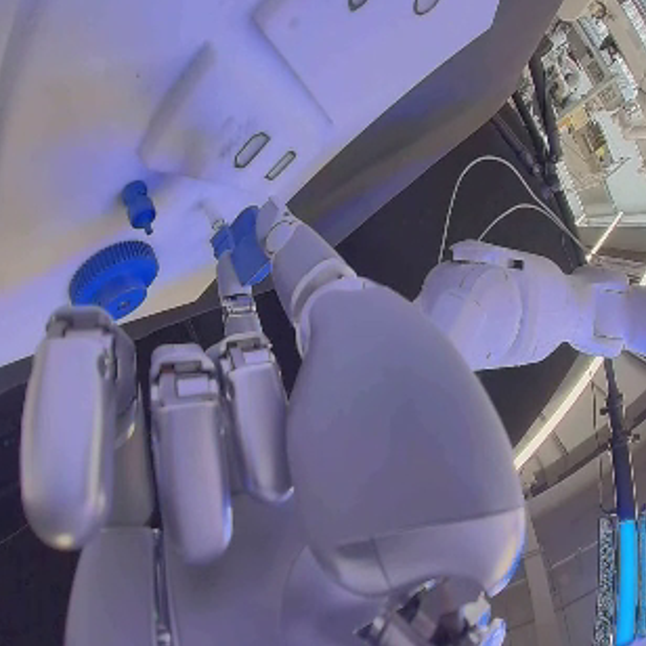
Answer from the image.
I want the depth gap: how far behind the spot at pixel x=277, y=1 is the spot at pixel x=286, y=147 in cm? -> 8.8 centimetres
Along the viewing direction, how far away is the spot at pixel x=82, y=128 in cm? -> 6.7 centimetres
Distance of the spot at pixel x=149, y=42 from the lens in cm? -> 6.1 centimetres
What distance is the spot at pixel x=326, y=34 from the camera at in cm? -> 10.0 centimetres
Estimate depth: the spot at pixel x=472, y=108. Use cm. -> 35.0 centimetres
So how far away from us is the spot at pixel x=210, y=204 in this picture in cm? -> 17.3 centimetres
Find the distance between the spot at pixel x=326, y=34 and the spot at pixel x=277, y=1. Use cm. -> 3.2 centimetres
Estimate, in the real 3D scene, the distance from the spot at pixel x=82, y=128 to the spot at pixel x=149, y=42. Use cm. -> 3.4 centimetres
